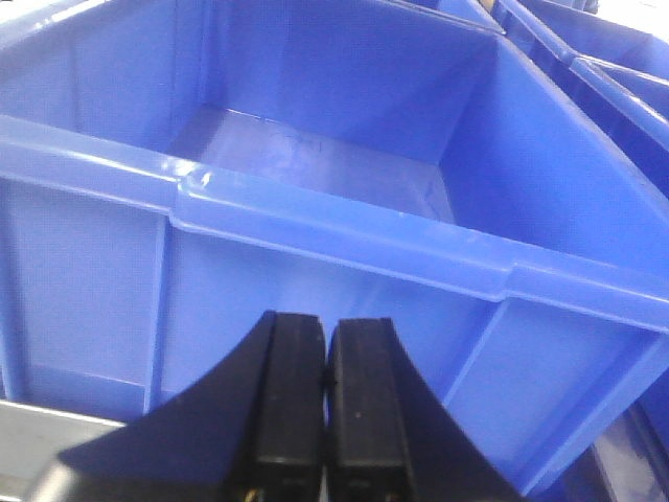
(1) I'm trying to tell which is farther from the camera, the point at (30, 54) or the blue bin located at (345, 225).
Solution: The point at (30, 54)
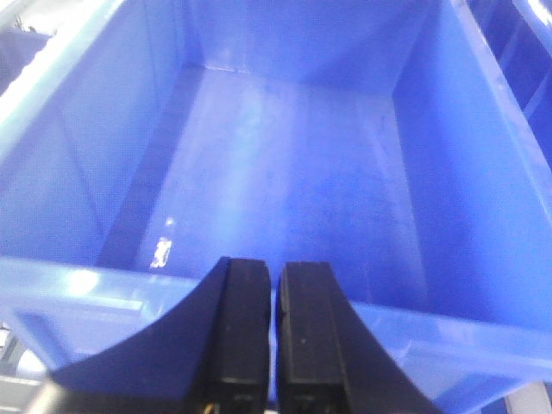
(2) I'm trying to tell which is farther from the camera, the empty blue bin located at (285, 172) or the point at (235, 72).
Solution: The point at (235, 72)
